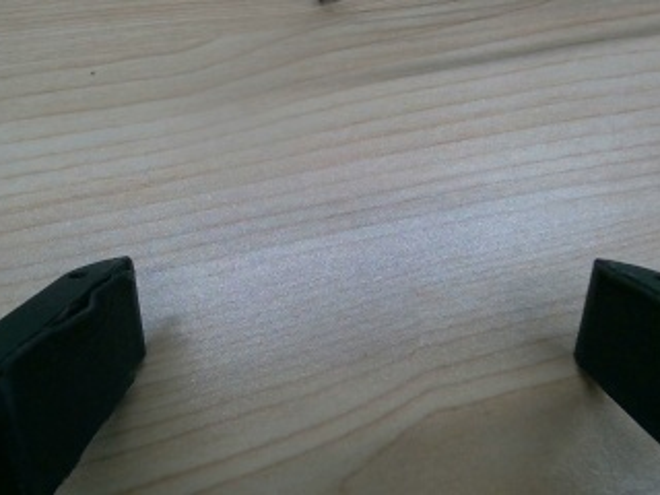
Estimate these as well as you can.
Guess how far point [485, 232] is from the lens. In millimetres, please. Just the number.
112
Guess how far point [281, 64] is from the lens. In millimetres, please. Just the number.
136
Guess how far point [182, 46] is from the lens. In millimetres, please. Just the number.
139
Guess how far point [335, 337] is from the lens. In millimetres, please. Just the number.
99
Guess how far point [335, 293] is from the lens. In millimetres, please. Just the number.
104
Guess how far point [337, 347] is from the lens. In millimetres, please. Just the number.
98
